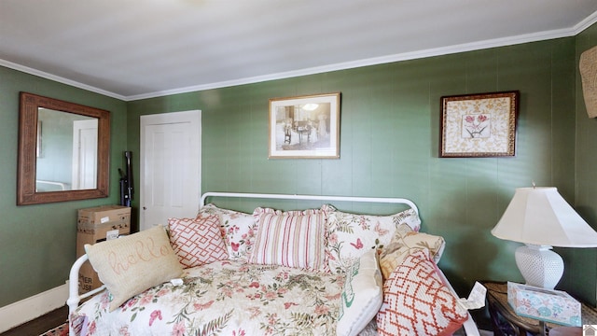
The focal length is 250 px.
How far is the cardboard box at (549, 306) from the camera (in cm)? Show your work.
Edge pixels: (507, 298), (581, 312)
Actual span ≈ 37.7 cm
Span in pixels = √((581 - 507)² + (312 - 298)²) = 75 px
Distance from the camera = focal length · actual span / span in pixels = 250 · 37.7 / 75 = 125.7 cm
